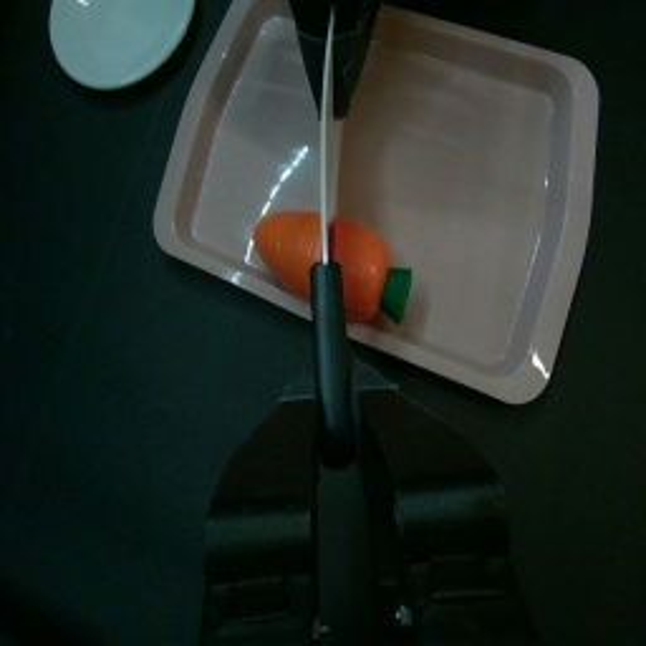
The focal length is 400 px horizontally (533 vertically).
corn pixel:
not found
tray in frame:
yes
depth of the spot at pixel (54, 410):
22 centimetres
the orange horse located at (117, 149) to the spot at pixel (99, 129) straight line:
not found
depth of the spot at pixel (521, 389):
18 centimetres
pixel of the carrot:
(283, 243)
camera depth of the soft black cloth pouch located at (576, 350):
no soft black cloth pouch in view
